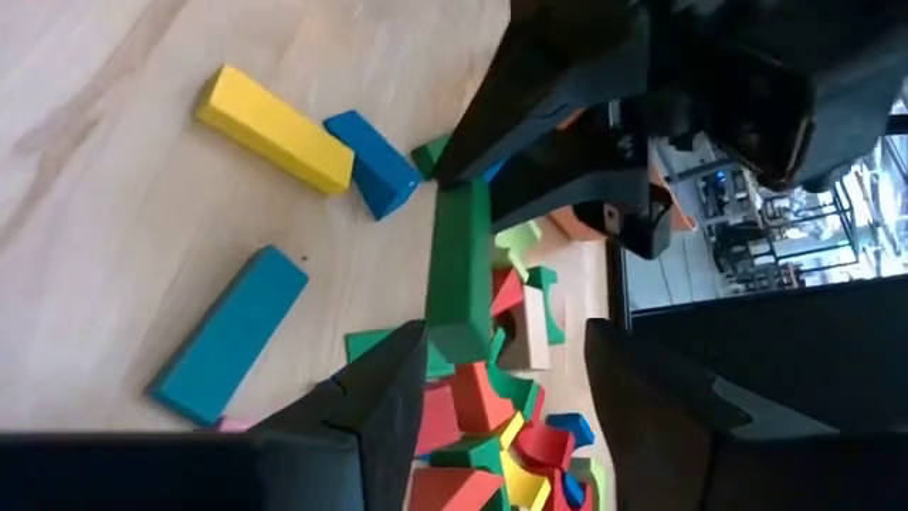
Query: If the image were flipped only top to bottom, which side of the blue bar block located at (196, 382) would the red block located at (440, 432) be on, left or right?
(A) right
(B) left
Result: A
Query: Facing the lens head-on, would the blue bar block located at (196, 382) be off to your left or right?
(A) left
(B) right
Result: B
